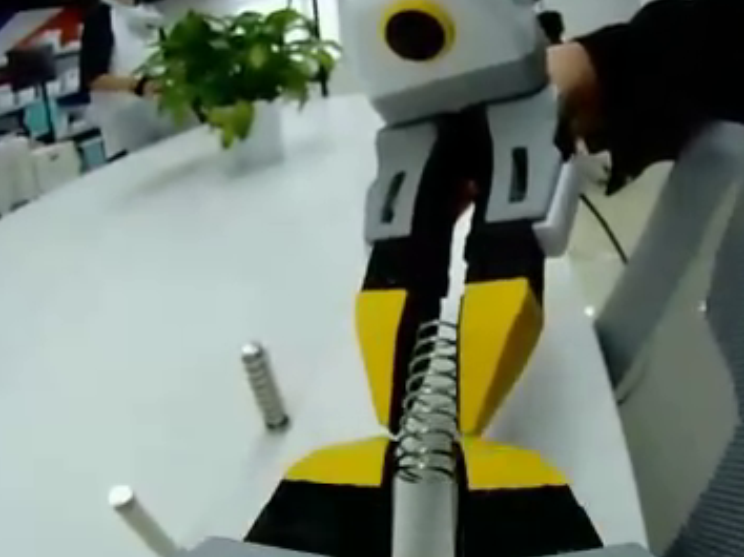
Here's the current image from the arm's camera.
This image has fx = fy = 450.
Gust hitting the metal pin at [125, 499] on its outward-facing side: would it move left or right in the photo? right
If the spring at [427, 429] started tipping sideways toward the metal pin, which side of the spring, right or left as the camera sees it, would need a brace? left
